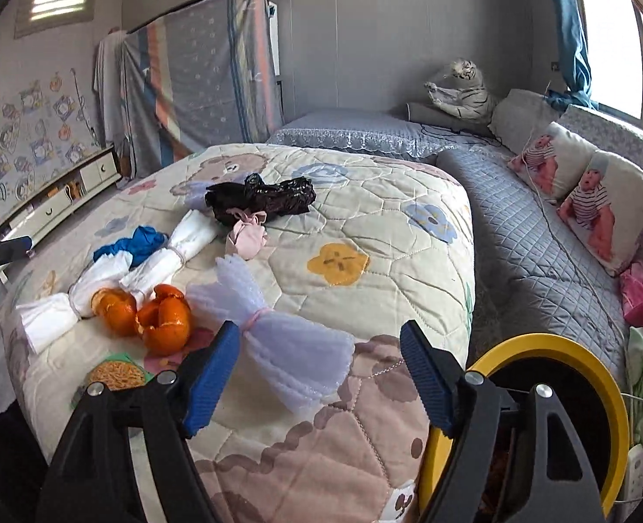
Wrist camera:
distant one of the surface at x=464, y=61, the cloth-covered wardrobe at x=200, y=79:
the cloth-covered wardrobe at x=200, y=79
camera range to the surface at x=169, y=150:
7 ft
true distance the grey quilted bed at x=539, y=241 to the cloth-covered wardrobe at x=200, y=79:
8 ft
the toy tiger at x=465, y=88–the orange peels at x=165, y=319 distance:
7 ft
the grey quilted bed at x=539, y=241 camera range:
2 ft
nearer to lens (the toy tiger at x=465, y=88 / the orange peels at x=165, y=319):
the orange peels
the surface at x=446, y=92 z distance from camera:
5 ft
